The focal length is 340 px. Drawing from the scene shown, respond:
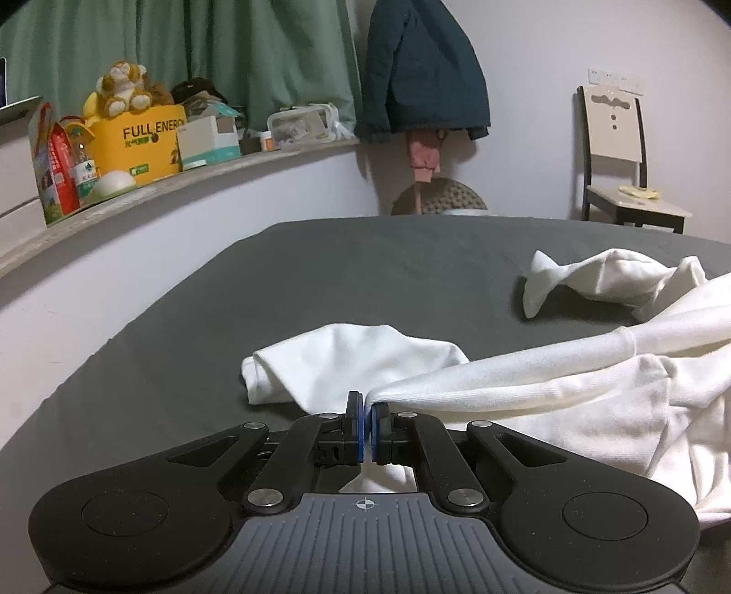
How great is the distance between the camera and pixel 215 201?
1.846ft

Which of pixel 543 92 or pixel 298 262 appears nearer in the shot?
pixel 298 262

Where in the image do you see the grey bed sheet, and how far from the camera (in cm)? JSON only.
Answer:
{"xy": [365, 274], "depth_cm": 42.3}

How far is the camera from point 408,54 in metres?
0.996

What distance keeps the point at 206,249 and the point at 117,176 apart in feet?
0.690

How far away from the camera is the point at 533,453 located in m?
0.073

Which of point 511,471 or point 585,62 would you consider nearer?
point 511,471

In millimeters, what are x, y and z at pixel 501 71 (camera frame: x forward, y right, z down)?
(1241, 666, -1173)

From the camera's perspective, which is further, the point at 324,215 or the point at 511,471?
the point at 324,215

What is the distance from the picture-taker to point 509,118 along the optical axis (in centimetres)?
136.4

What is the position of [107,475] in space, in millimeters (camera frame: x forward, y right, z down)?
(57, -60, 37)

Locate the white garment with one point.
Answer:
(571, 388)

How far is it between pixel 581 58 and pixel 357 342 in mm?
1874

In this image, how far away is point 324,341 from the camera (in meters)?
0.216

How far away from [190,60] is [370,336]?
1645 millimetres

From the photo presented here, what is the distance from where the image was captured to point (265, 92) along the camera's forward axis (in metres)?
1.111

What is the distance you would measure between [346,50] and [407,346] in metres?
1.322

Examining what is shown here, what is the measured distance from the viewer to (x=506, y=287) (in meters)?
0.358

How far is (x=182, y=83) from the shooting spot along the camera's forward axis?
99.4cm
